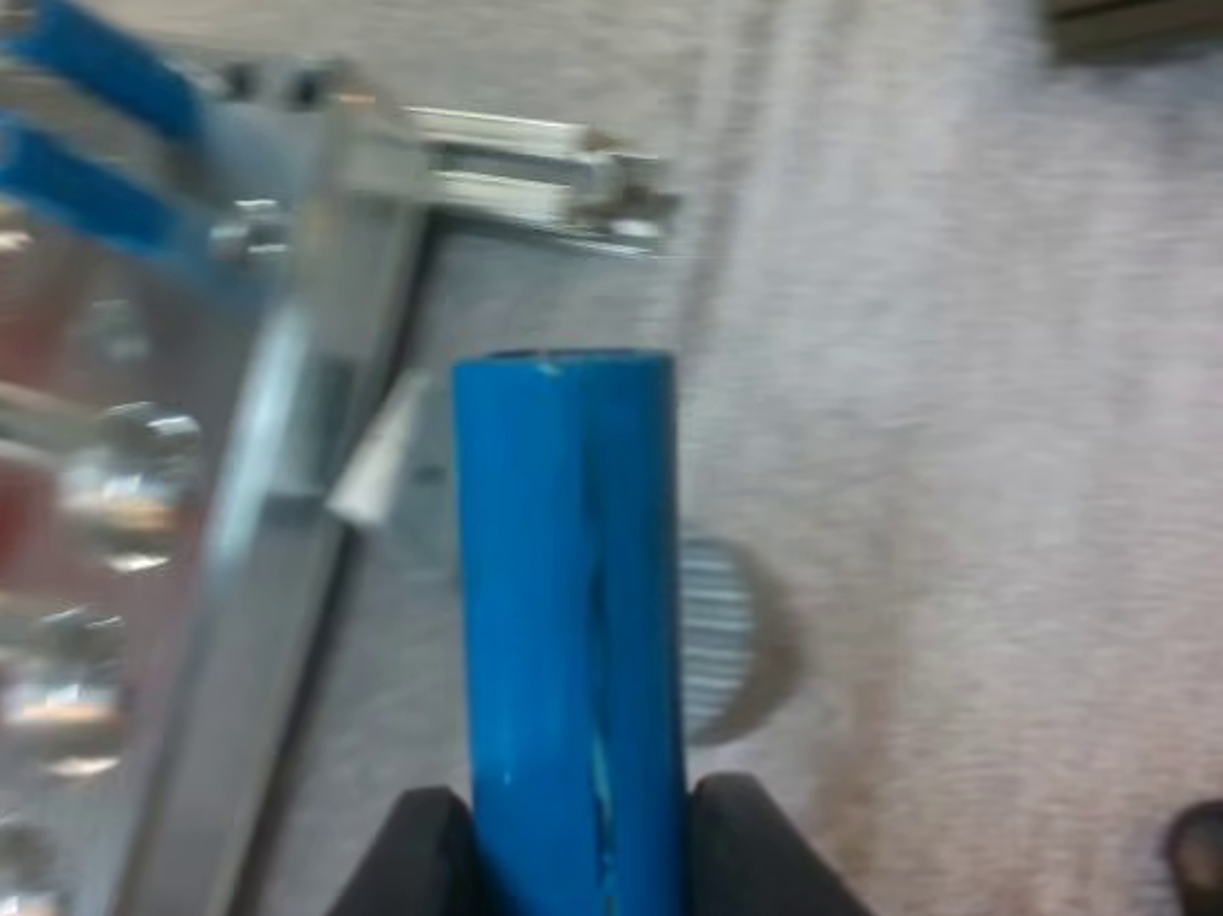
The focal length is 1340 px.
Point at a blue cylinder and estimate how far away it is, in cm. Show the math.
Location: (568, 502)
Edges: (465, 663), (675, 658)
Apparent size = √((675 - 465)² + (663 - 658)²) = 210 px
Physical size ≈ 1.5 cm
Distance from the camera = focal length · physical size / apparent size = 1340 · 1.5 / 210 = 9.6 cm
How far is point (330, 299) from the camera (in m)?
0.315
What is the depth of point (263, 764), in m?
0.334
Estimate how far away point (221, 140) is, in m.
0.320
